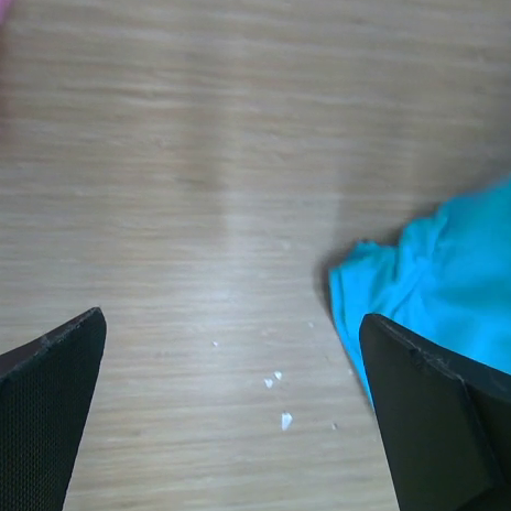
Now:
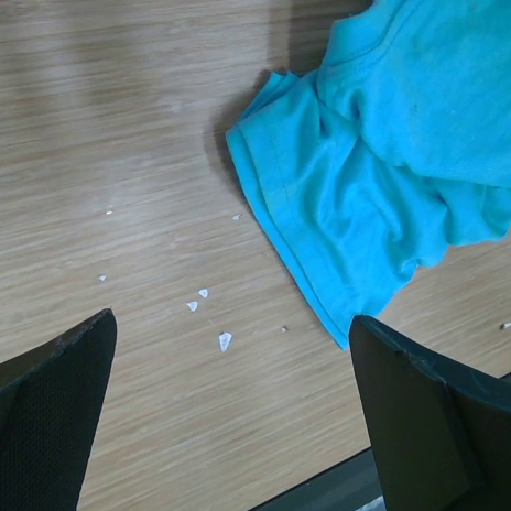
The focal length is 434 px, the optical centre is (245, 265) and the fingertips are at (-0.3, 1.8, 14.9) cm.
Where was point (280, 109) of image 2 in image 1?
[366, 262]
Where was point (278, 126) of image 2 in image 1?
[362, 272]
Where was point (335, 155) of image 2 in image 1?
[396, 295]
